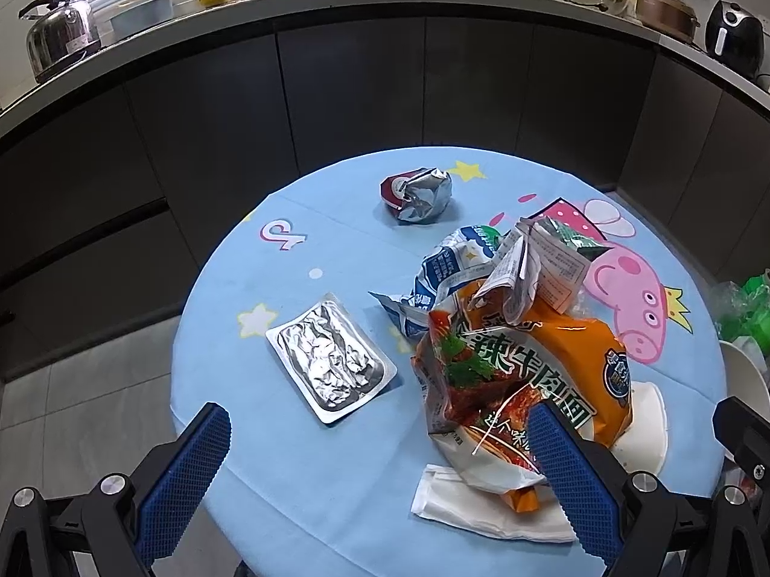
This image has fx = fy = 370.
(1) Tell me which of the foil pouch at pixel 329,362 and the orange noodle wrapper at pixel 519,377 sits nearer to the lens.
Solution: the orange noodle wrapper
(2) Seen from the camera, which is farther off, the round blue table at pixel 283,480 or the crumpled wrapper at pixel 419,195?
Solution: the crumpled wrapper
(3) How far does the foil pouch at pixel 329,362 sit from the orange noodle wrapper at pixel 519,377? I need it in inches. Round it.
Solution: 6 inches
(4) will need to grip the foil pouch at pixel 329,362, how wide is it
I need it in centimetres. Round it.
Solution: 7 centimetres
